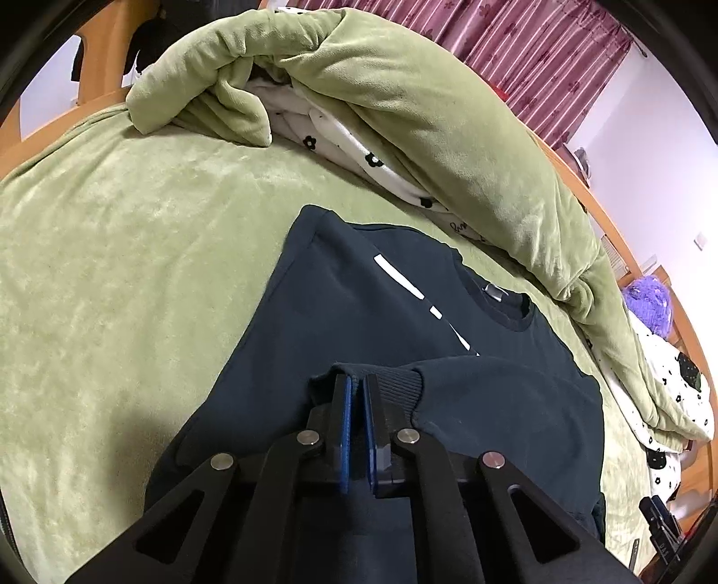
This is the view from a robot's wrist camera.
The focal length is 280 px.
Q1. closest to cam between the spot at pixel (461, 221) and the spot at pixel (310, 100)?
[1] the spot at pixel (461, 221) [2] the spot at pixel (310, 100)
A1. 2

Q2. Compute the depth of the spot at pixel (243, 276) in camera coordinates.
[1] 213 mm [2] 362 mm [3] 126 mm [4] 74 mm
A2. 1

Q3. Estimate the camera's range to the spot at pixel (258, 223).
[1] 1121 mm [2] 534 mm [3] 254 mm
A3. 3

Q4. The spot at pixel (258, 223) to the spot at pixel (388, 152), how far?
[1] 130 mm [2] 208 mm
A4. 2

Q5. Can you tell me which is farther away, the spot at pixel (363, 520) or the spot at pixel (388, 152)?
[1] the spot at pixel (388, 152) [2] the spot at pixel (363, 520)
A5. 1

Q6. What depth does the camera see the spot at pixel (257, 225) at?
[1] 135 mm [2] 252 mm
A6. 2

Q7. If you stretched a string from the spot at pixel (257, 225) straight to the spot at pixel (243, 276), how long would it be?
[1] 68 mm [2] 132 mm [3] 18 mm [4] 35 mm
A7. 1

